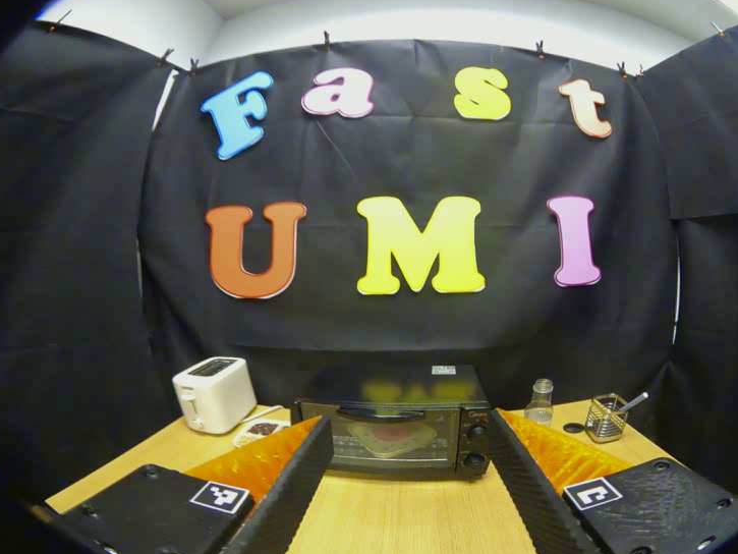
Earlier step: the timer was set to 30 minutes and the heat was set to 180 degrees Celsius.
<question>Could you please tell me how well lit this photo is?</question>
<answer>Brightly and fairly evenly lit.</answer>
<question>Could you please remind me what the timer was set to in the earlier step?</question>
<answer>The timer was set to 30 minutes.</answer>
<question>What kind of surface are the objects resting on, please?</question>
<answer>A light wood-coloured tabletop.</answer>
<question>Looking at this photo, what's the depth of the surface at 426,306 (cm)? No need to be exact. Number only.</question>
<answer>82</answer>
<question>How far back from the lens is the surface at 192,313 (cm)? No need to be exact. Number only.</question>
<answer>84</answer>
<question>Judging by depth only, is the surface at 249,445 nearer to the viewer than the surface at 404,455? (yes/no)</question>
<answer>yes</answer>
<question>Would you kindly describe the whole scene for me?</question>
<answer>A black toaster oven sits on a light wooden table, with a white toaster on the left and a glass jar and a wire mesh holder on the right. Behind them hangs a black curtain with colourful letters spelling "Fast UMI". Two gripper fingers with orange inner parts and black-and-white markers reach in from the bottom of the view.</answer>
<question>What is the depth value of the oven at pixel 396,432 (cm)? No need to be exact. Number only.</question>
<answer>47</answer>
